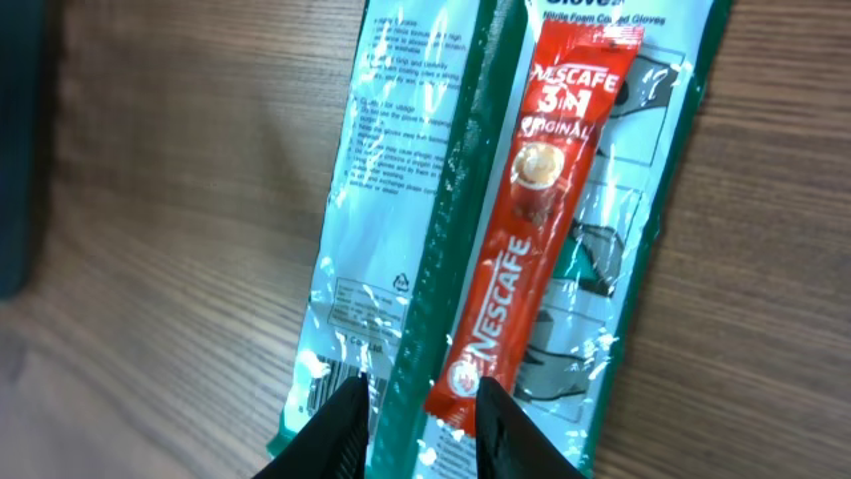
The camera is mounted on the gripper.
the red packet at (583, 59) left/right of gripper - right
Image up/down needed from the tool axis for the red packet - up
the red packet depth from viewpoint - 14.6 cm
